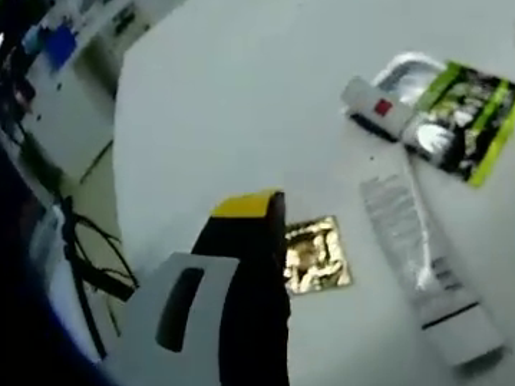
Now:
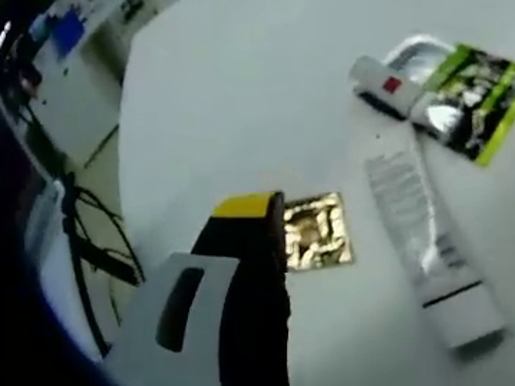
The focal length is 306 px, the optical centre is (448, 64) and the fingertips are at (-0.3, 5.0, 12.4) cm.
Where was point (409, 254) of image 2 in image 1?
[407, 276]
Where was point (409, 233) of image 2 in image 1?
[406, 256]
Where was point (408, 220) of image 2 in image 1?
[404, 244]
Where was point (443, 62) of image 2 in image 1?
[434, 80]
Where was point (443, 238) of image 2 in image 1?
[439, 261]
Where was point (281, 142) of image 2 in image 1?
[276, 165]
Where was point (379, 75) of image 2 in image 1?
[370, 97]
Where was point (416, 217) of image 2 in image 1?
[412, 241]
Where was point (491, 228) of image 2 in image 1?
[486, 247]
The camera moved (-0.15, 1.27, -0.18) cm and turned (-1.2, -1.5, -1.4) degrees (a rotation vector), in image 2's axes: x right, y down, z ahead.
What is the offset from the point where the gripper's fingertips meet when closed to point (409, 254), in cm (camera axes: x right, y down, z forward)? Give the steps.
Match in image 1: (407, 276)
Lens distortion: too large to triangulate
Depth by eye ≈ 16.5 cm
Right of the camera ≈ -2.4 cm
Down from the camera ≈ 12.0 cm
From the fingertips = (right, down, depth) − fingertips = (-2.4, 12.0, 16.5) − (-0.3, 5.0, 12.4) = (-2.1, 7.0, 4.1) cm
Is that point where the fingertips would close? no
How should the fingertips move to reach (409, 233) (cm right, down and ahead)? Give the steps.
Match in image 1: (406, 256)
Lens distortion: too large to triangulate
Depth by eye ≈ 17.7 cm
Right of the camera ≈ -2.5 cm
Down from the camera ≈ 11.0 cm
From the fingertips = (right, down, depth) − fingertips = (-2.5, 11.0, 17.7) − (-0.3, 5.0, 12.4) = (-2.2, 6.0, 5.3) cm
Is that point where the fingertips would close? no
